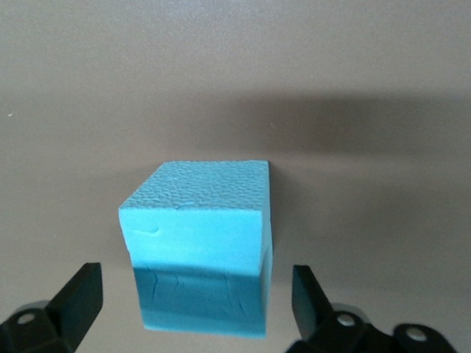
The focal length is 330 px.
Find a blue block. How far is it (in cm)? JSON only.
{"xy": [196, 222], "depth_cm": 13.6}
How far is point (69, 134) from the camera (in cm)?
20.0
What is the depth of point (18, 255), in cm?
23.7
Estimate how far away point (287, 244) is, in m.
0.20
